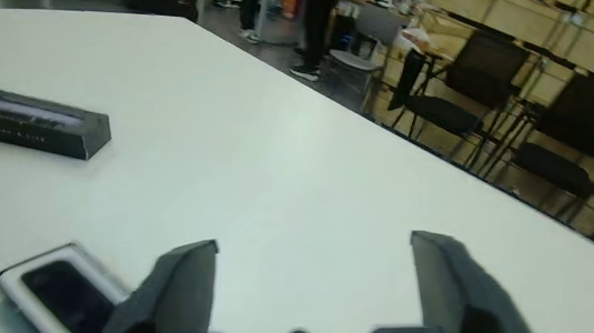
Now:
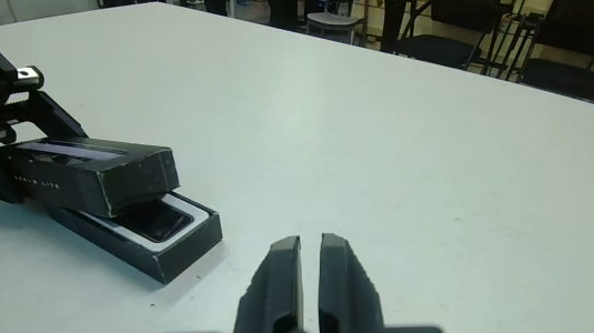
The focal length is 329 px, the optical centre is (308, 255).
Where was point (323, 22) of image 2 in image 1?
[343, 62]
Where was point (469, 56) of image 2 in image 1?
[471, 126]
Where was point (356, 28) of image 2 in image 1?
[374, 74]
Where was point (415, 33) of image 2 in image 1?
[427, 93]
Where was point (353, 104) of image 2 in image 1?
[350, 190]
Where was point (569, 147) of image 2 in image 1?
[543, 283]
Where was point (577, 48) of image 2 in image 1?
[571, 143]
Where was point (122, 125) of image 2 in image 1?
[108, 171]
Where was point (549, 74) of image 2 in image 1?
[540, 162]
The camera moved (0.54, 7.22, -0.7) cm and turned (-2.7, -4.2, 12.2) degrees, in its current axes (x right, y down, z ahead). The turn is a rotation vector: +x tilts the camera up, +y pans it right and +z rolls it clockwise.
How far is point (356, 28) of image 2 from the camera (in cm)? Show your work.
Match in image 1: (374, 74)
Lens distortion: small
Corrected for the turn = (374, 74) rotated by (2.7, 4.2, -12.2) degrees = (358, 38)
Parallax in y = 38 - 28 = 10 px
Pixels from centre = 38 - 255 = -217 px
Depth = (focal length * move down - pixels from centre * move ahead) / parallax = (329 * 7.22 - (-217) * (-0.7)) / 10 = (2375.38 - 151.9) / 10 = 2223.48 / 10 = 222.3 cm
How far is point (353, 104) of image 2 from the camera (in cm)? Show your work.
Match in image 1: (350, 190)
Lens distortion: small
Corrected for the turn = (350, 190) rotated by (2.7, 4.2, -12.2) degrees = (358, 163)
Parallax in y = 163 - 104 = 59 px
Pixels from centre = 163 - 255 = -92 px
Depth = (focal length * move down - pixels from centre * move ahead) / parallax = (329 * 7.22 - (-92) * (-0.7)) / 59 = (2375.38 - 64.4) / 59 = 2310.98 / 59 = 39.2 cm
